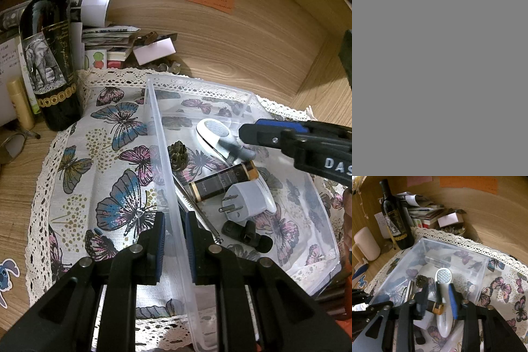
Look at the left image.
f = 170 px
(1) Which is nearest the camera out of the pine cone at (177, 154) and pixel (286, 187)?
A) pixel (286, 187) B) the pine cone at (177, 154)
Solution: B
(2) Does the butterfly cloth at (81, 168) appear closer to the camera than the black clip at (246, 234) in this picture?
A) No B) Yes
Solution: A
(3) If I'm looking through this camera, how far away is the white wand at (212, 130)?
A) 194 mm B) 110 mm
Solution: A
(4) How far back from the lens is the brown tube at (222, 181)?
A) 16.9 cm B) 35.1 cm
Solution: A
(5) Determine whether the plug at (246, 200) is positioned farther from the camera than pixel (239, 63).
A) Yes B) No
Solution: B
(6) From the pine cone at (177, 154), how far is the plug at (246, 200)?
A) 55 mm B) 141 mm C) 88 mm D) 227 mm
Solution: C
